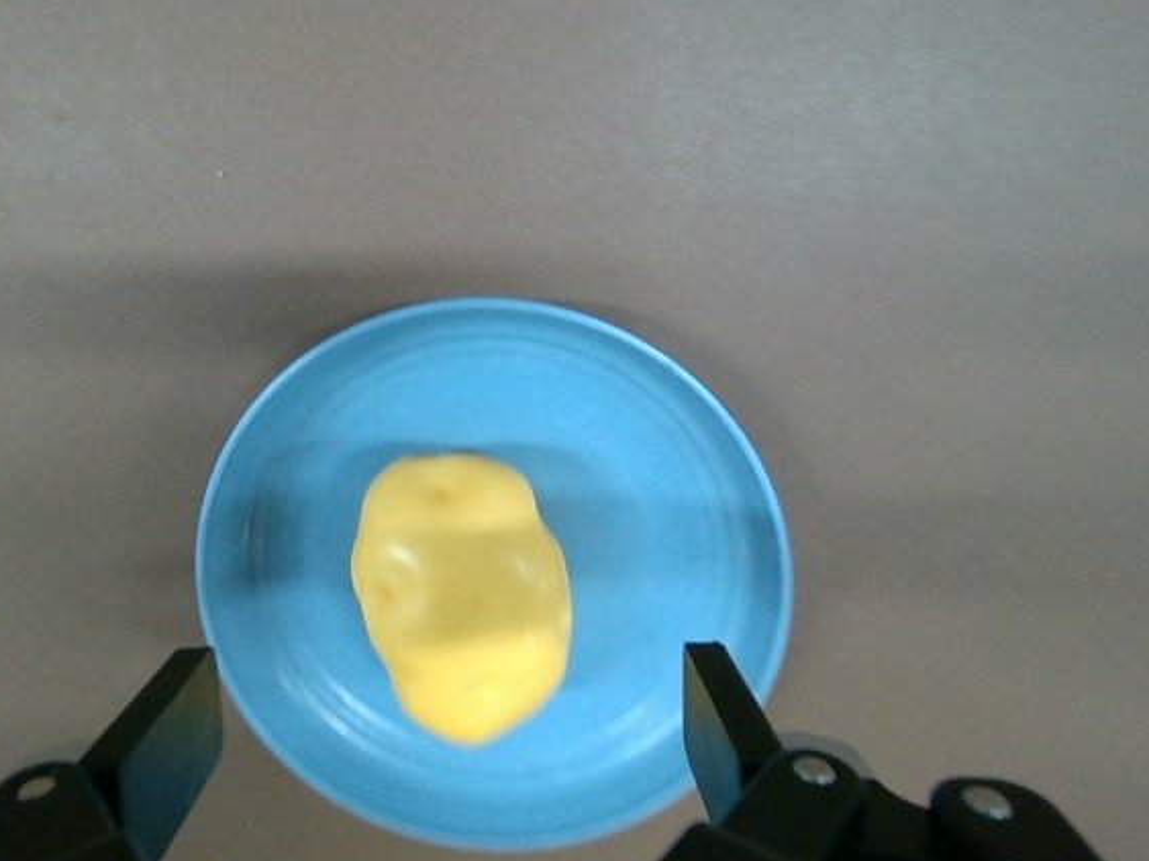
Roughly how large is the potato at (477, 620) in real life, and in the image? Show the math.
True size ≈ 8.7 cm
Edges: (401, 460), (525, 719)
Size in the image = sqrt((525 - 401)^2 + (719 - 460)^2) = 287 px
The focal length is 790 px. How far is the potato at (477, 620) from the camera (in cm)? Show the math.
Depth = focal length * true size / size in the image = 790 * 8.7 / 287 = 23.9 cm
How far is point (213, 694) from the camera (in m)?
0.15
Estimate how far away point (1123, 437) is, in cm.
25.8
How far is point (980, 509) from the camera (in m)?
0.27
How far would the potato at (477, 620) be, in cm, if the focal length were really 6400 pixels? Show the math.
Depth = focal length * true size / size in the image = 6400 * 8.7 / 287 = 194.0 cm
